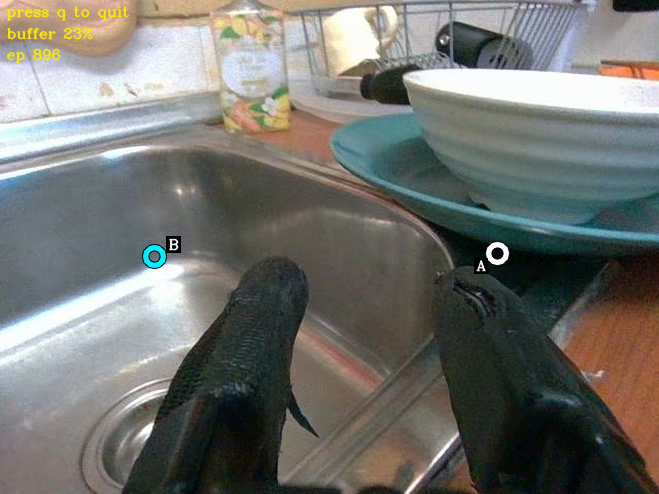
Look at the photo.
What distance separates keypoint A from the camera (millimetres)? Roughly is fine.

Roughly 193 mm.

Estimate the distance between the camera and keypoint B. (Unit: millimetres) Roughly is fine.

Roughly 434 mm.

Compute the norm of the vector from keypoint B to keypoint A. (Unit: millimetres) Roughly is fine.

Roughly 358 mm.

